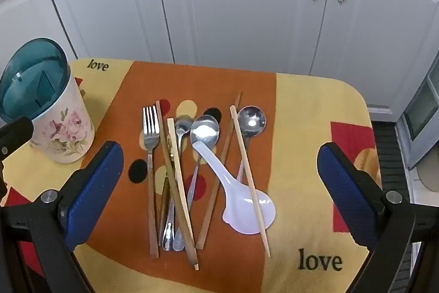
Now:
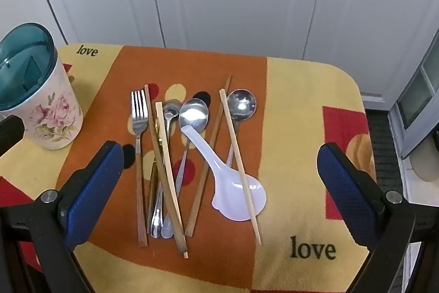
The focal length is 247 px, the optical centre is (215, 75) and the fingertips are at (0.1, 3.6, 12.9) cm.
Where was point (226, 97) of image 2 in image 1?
[237, 114]
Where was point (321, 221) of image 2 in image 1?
[329, 233]
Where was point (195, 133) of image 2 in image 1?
[206, 149]
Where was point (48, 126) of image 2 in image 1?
[60, 141]
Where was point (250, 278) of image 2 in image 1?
[258, 288]
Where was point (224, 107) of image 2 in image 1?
[234, 123]
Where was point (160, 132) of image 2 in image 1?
[171, 148]
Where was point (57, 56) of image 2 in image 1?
[70, 73]
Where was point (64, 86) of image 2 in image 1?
[76, 102]
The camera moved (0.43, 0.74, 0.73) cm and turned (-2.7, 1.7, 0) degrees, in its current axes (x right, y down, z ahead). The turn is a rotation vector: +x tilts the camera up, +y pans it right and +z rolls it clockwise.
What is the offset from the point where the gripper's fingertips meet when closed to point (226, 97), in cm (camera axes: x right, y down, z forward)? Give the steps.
In image 1: (237, 114)
Lens distortion: small
Without the rotation = (237, 114) rotated by (2.7, -1.7, 0) degrees = (230, 102)
Parallax in y = 102 − 97 = 5 px, too small to triangulate
Depth by eye ≈ 33.4 cm
Right of the camera = (x − centre x) × depth / focal length = (226 − 215) × 33.4 / 247 = 1.5 cm
Down from the camera = (y − centre y) × depth / focal length = (97 − 75) × 33.4 / 247 = 3.0 cm
Offset = (right, down, depth) − fingertips = (1.5, 3.0, 33.4) − (0.1, 3.6, 12.9) = (1.4, -0.6, 20.5) cm
Between the fingers? no
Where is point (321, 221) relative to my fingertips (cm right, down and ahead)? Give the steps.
In image 1: (329, 233)
Lens distortion: too large to triangulate
Depth by eye ≈ 21.8 cm
Right of the camera ≈ 11.7 cm
Down from the camera ≈ 15.9 cm
Offset = (right, down, depth) − fingertips = (11.7, 15.9, 21.8) − (0.1, 3.6, 12.9) = (11.6, 12.3, 8.9) cm
Between the fingers? no
